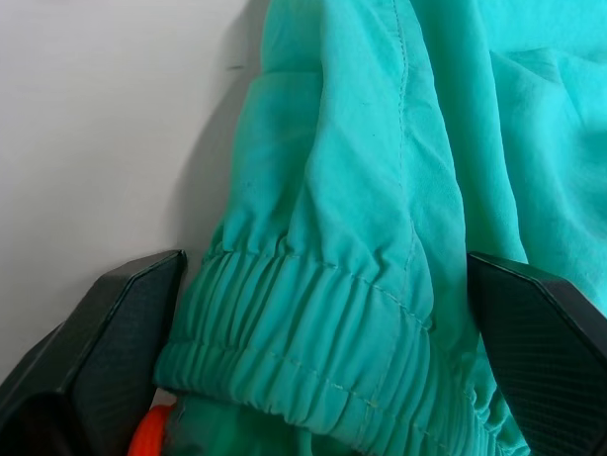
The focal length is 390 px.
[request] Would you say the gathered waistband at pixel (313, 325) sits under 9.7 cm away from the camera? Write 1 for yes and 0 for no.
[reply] 1
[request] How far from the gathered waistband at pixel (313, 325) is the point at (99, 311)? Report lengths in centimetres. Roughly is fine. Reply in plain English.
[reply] It comes to 4 cm.
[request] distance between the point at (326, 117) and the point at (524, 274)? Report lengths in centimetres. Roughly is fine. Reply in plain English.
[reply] ~5 cm
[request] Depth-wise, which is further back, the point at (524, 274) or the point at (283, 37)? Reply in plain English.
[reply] Probably the point at (283, 37).
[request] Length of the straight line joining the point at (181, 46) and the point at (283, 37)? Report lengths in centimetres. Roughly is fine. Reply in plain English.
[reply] About 3 cm, straight-line.
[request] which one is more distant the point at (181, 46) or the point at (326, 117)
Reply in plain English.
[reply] My answer is the point at (181, 46).
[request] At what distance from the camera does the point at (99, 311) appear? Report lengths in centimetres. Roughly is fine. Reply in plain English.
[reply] Roughly 7 cm.
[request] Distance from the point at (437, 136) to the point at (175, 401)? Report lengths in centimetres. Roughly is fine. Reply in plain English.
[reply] About 9 cm, straight-line.
